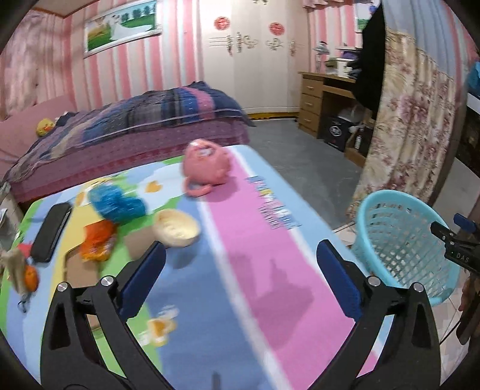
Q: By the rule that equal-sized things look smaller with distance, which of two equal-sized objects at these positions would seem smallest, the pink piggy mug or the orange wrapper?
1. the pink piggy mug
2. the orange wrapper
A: 1
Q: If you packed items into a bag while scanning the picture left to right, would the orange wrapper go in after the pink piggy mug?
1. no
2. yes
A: 1
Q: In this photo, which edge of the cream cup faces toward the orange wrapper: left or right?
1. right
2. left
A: 2
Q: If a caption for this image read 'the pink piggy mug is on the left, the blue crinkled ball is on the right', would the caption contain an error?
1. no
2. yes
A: 2
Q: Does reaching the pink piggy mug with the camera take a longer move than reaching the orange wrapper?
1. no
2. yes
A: 2
